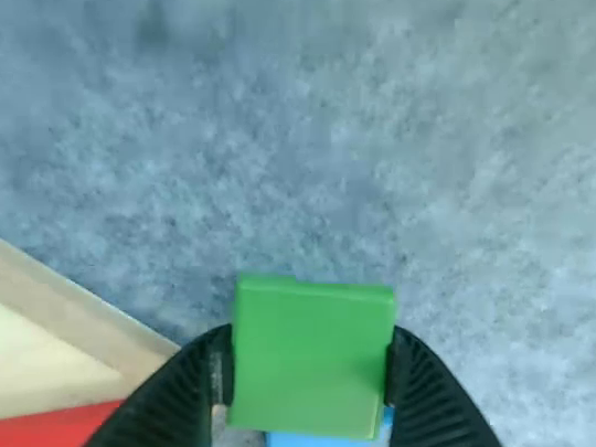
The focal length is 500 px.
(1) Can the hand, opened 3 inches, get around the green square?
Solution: Yes
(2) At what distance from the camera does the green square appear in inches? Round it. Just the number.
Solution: 4
